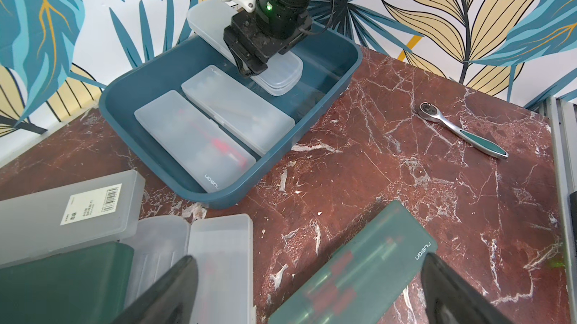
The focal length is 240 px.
In this image, is the blue storage box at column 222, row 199 less than 36 cm from the tips of the fingers?
Answer: yes
Compute the distance along the gripper's forward axis from the finger tips to the ratchet wrench.
Answer: Counting only the direction the gripper points, the ratchet wrench is ahead of the jaw tips by 29.7 cm.
Does the dark green case at column 356, row 273 sit on the left-hand side of the gripper in this picture?
Answer: no
vertical offset, wrist-cam image, gripper line to the white case at column 222, row 266
Answer: In the wrist view, the vertical jog that puts the tool tip in line with the white case at column 222, row 266 is 15.7 cm down.
to reach the ratchet wrench do the jaws go right?
Answer: yes
Tell me which way, left or right, the TCP should go for the white case at column 222, row 266.
Answer: The side of the gripper that the white case at column 222, row 266 is on is the left.
How far left or right of the fingertips is the barcode label?
Answer: Centering the tool tip on the barcode label calls for a sideways translation of 24.3 cm left.
How far should the end effector advance along its axis to be level with the white case at column 222, row 266?
Answer: For the fingertips to be even with the white case at column 222, row 266, the arm must advance 10.7 cm.
